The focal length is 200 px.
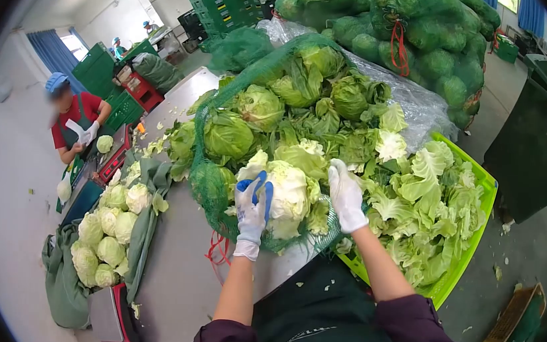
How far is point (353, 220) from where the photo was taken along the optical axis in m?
0.374

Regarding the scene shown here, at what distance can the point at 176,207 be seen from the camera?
730 mm

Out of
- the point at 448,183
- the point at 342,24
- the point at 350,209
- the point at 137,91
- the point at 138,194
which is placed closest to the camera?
the point at 350,209

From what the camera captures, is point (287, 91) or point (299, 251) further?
point (287, 91)

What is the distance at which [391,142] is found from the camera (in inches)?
21.12

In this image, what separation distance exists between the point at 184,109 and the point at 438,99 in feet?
3.931

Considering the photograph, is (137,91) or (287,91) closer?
(287,91)

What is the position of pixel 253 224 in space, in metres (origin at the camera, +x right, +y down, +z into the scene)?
(-0.042, 0.112, 0.418)

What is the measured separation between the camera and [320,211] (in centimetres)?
51.1

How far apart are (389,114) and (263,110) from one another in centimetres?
41.4

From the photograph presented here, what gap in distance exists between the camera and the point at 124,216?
24.28 inches

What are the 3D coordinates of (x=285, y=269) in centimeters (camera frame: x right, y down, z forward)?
(2.9, 25.5, 48.3)

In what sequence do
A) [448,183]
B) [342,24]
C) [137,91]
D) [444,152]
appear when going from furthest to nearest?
[137,91] > [342,24] > [444,152] > [448,183]

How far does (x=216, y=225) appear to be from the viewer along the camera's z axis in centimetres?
47.0

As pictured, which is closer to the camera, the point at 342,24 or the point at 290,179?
the point at 290,179

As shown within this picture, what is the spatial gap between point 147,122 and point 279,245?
1.135m

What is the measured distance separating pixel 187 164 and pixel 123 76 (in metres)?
2.670

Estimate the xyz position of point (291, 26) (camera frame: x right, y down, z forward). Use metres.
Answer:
(0.102, -0.913, 1.050)

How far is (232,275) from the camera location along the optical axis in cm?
37.4

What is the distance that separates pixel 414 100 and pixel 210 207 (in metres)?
0.752

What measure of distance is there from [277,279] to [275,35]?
1334mm

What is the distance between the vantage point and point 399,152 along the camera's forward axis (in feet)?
1.697

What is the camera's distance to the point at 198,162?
21.77 inches
